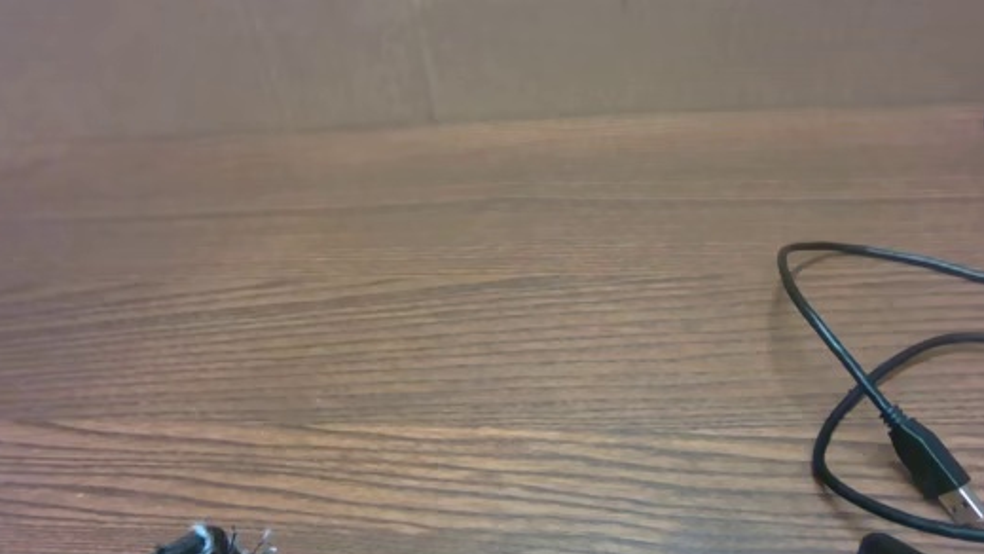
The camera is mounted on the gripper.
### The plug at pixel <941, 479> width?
1.8 cm

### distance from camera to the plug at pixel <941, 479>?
23.1 cm

